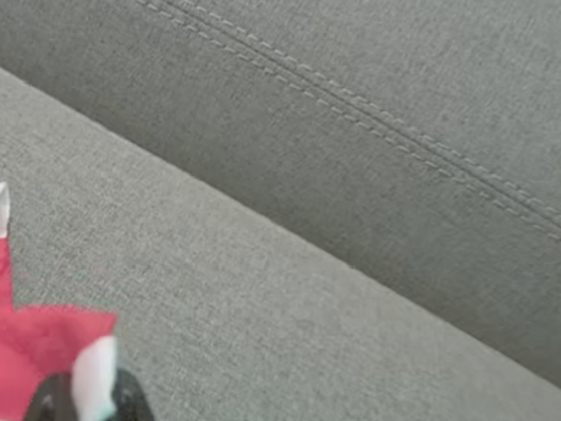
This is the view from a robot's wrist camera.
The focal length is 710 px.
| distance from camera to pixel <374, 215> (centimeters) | 35 |
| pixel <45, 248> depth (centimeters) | 20 |
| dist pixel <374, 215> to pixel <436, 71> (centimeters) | 7 |
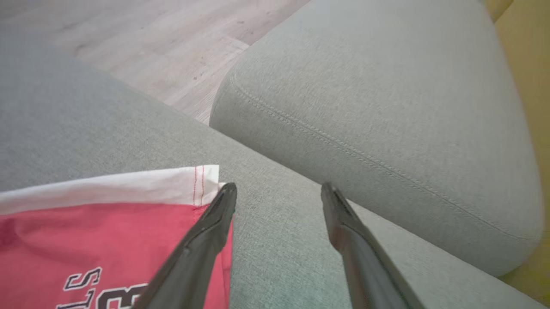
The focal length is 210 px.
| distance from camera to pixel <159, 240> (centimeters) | 13 |
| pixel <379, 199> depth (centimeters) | 30 |
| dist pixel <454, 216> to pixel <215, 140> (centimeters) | 32 |
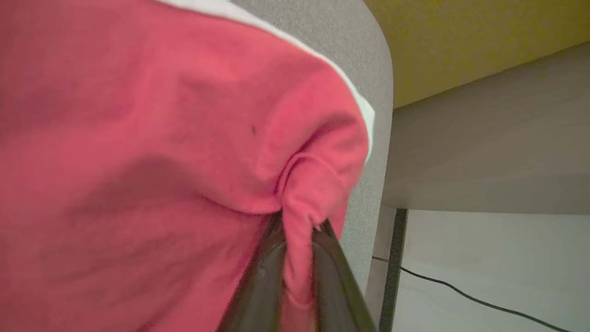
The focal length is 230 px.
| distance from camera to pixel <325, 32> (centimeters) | 21 |
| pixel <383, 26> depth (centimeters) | 33 |
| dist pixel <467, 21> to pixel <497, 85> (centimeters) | 15 |
